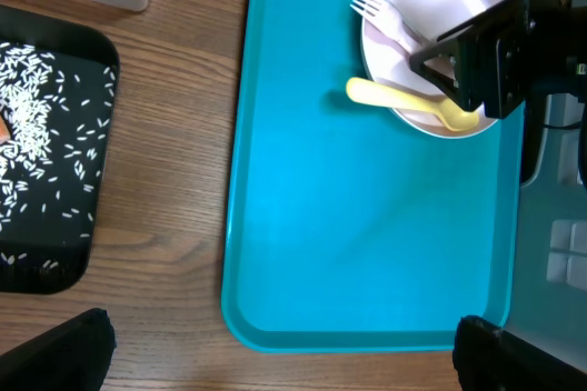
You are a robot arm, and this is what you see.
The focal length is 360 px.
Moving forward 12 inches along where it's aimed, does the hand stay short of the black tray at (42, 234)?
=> No
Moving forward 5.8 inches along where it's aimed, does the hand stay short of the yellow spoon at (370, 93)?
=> Yes
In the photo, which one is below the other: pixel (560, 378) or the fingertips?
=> Pixel (560, 378)
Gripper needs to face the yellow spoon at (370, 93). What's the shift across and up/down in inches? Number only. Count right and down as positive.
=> (+2.9, -0.7)
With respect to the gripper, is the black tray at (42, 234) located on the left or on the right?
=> left
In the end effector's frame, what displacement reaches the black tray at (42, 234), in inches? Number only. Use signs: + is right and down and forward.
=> (-7.3, +2.8, +6.4)
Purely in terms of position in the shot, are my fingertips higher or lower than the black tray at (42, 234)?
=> Lower
